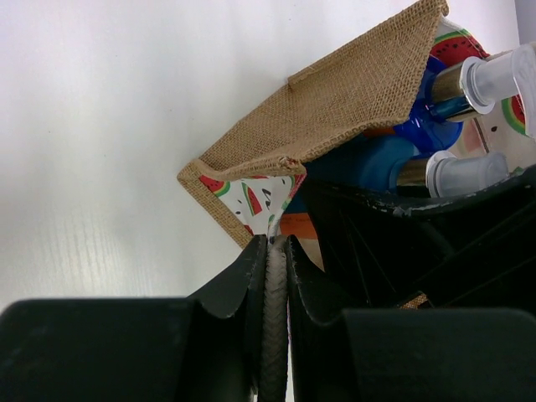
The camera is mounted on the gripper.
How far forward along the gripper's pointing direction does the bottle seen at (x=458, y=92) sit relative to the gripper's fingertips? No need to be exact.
6 centimetres.

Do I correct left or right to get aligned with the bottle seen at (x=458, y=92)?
Right.

